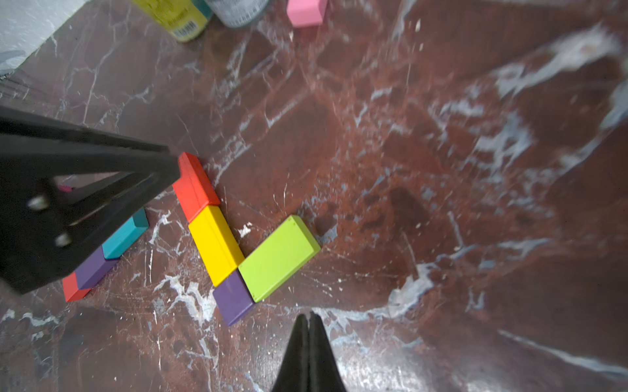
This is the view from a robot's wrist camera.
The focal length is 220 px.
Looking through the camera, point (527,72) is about 13 centimetres away.
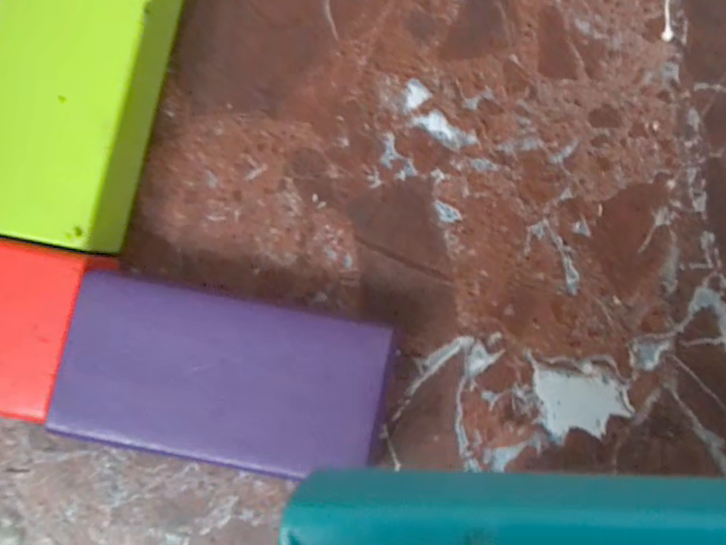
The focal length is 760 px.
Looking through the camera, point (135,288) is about 16 centimetres away.
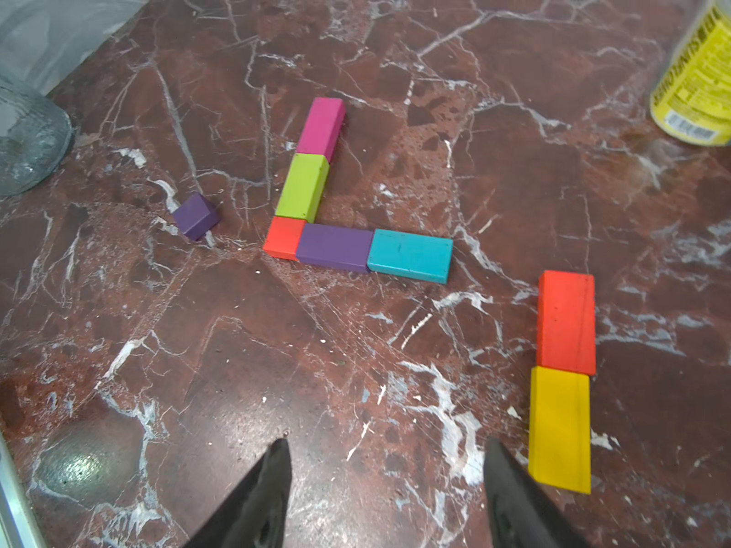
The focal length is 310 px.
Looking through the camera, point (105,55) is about 44 centimetres away.
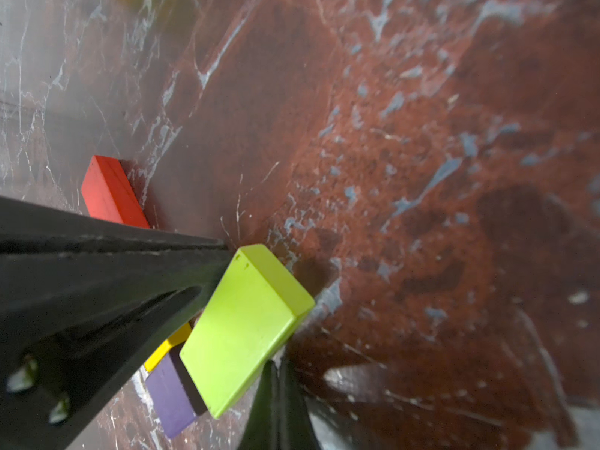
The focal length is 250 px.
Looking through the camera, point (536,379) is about 6 centimetres away.
